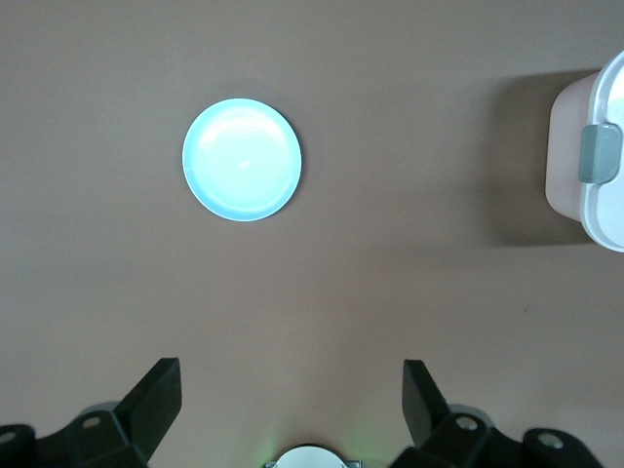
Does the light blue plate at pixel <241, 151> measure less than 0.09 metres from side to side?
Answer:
nope
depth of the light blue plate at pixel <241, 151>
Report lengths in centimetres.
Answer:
58.4 centimetres
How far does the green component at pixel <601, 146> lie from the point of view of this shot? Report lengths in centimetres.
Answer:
41.3 centimetres
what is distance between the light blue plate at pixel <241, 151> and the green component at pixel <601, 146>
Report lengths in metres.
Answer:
0.464 metres
